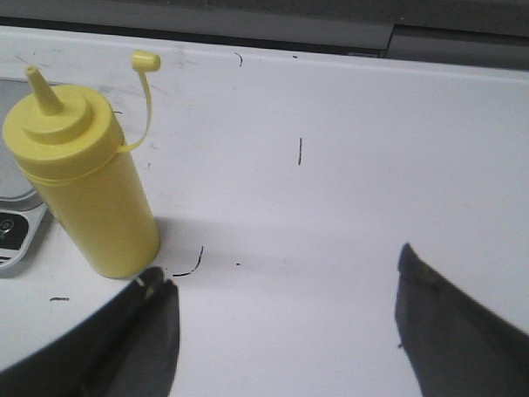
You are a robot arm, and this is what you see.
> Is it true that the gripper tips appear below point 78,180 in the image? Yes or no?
Yes.
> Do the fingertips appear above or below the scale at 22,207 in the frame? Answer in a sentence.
In the frame, the fingertips are below the scale at 22,207.
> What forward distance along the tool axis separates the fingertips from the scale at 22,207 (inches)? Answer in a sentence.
Looking down the gripper's axis, the fingertips are behind the scale at 22,207 by 9.4 in.
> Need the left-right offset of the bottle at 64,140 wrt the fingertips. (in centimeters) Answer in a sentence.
Taken left-right from the claw, the bottle at 64,140 is located 11.7 cm left.
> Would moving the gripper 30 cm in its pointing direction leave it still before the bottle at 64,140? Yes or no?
no
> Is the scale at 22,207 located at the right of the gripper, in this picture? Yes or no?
no
